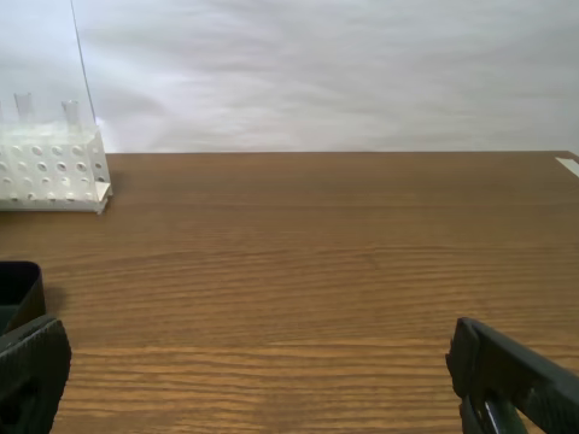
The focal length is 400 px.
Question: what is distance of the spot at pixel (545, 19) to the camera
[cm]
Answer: 58.1

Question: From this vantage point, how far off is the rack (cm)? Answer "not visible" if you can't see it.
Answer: 43.2

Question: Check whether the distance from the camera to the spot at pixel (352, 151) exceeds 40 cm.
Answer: Yes

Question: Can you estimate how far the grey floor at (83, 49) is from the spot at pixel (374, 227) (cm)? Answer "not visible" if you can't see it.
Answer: not visible

